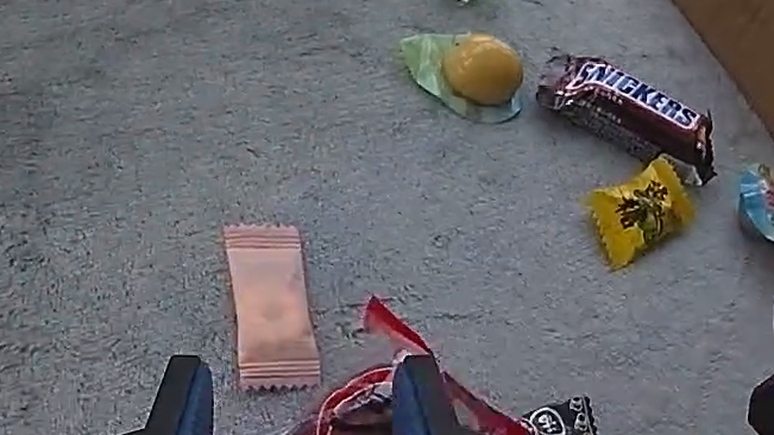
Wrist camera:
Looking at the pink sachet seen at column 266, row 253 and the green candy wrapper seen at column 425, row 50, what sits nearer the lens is the pink sachet.
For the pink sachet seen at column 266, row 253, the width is 2 centimeters.
